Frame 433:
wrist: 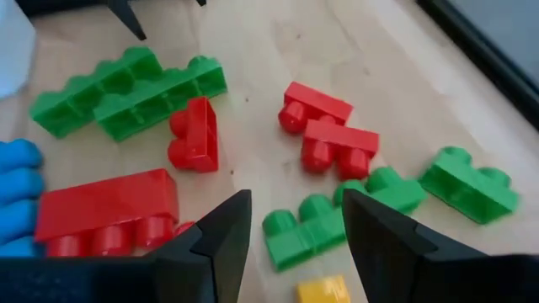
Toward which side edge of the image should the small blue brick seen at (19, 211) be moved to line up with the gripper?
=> Right.
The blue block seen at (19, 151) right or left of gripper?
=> Left.
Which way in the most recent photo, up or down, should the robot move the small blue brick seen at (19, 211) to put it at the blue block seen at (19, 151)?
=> Up.
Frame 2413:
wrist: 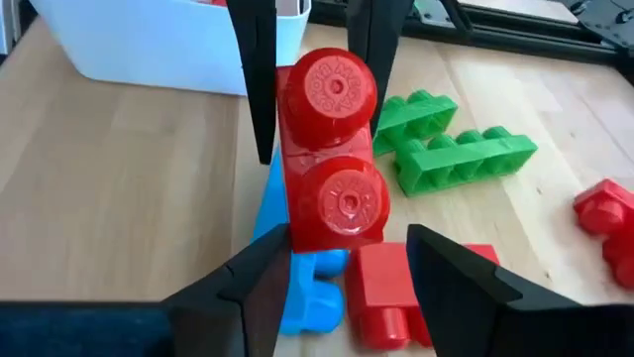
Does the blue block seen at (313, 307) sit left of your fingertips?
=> Yes.
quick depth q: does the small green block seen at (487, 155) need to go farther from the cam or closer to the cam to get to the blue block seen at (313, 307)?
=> Closer.
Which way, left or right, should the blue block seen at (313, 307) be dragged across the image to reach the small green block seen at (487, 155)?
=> Right.
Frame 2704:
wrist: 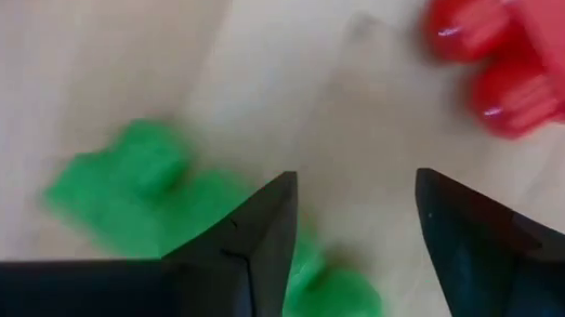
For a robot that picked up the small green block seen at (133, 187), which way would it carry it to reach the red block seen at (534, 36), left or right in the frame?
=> Right.
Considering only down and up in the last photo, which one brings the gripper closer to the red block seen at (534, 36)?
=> Up.
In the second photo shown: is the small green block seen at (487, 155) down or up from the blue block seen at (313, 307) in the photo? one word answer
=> Up.
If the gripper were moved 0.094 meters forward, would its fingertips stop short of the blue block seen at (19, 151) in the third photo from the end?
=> Yes.
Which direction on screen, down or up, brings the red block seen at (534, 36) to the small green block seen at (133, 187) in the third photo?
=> Down.
